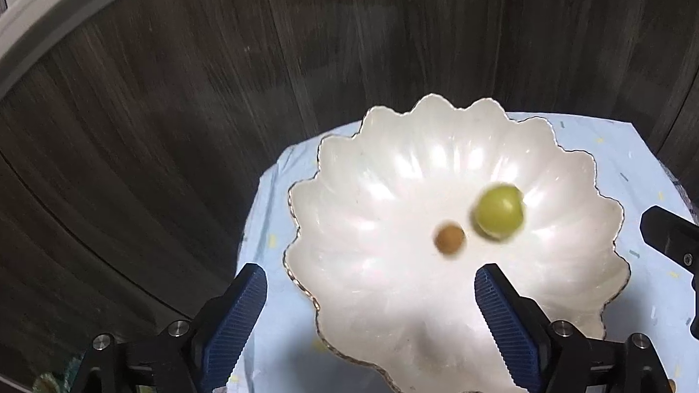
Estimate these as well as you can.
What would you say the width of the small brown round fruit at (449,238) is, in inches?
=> It measures about 1.1 inches.
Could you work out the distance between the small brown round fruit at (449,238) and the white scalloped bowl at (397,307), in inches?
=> The distance is about 3.0 inches.
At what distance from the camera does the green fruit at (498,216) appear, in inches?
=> About 9.7 inches from the camera.
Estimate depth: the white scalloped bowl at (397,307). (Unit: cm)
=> 23.2 centimetres from the camera.
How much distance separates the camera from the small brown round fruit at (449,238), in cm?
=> Its depth is about 26.2 centimetres.
